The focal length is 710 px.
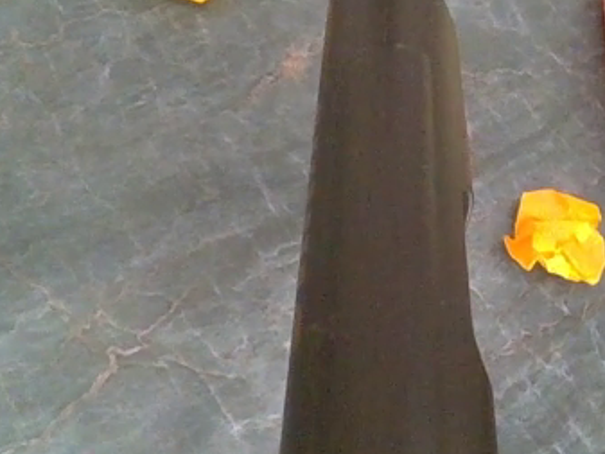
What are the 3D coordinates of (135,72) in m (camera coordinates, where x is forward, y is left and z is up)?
(0.311, 0.070, 0.065)

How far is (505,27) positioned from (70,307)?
253 millimetres

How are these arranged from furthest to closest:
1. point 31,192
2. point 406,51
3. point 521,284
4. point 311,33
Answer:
point 311,33, point 521,284, point 31,192, point 406,51

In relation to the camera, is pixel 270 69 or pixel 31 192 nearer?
pixel 31 192

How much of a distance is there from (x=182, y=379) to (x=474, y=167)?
0.166 m

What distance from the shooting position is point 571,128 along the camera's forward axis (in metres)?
0.353

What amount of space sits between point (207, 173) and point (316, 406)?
0.240 metres

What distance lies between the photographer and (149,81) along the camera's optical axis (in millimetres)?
311

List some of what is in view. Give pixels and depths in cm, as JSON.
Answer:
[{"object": "brush", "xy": [388, 185], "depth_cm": 8.1}]

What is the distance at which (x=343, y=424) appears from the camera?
6.6 centimetres

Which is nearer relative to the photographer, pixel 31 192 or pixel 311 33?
pixel 31 192

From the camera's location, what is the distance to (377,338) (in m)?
0.070

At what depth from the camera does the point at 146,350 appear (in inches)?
10.71

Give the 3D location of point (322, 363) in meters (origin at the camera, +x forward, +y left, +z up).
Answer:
(0.071, -0.002, -0.014)

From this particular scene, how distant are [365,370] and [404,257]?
14mm

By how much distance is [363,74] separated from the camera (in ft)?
0.304

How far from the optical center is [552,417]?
29.7cm

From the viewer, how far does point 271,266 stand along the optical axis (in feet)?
0.965
